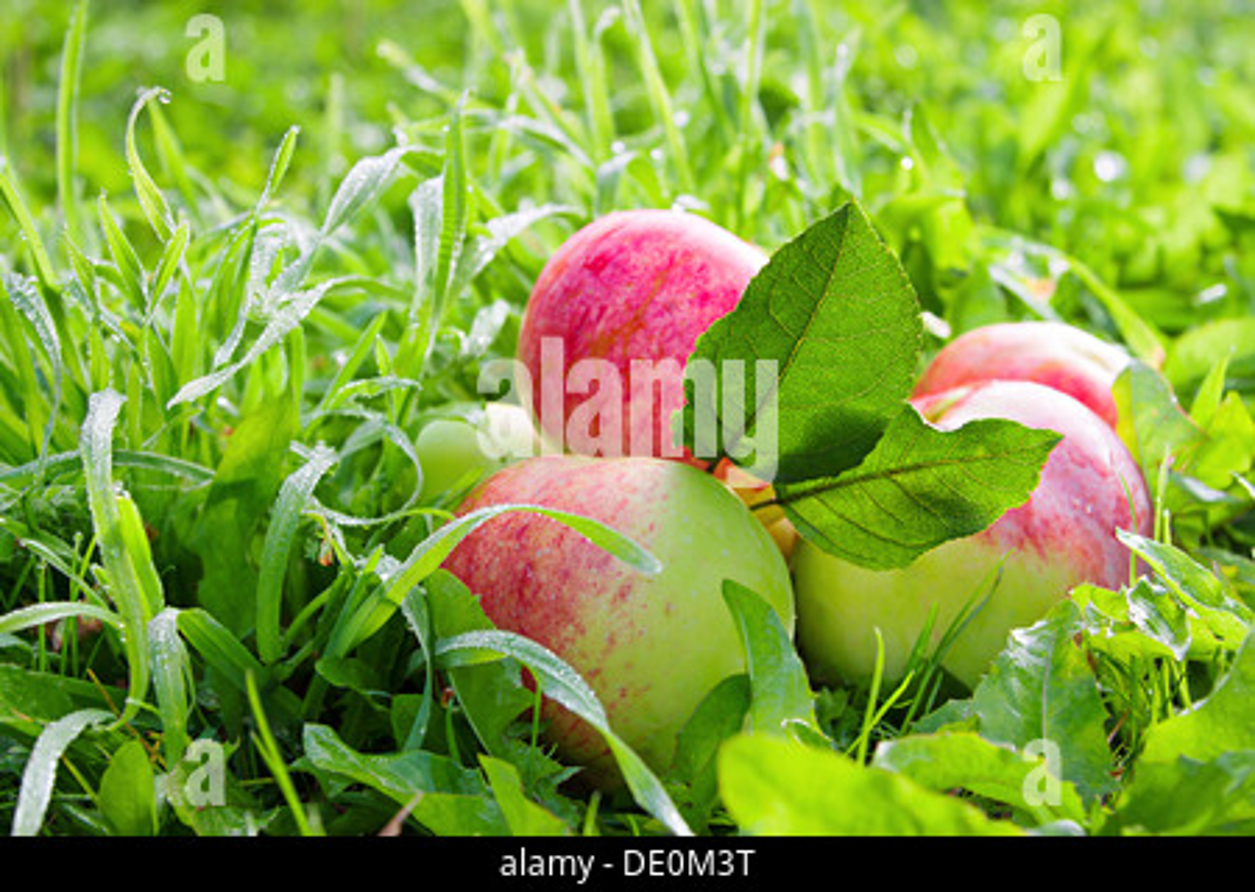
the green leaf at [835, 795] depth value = 301 mm.
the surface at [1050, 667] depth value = 363 mm.
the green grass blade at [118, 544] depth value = 348 mm.
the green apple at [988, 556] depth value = 400 mm.
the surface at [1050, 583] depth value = 400 mm.
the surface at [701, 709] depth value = 362 mm.
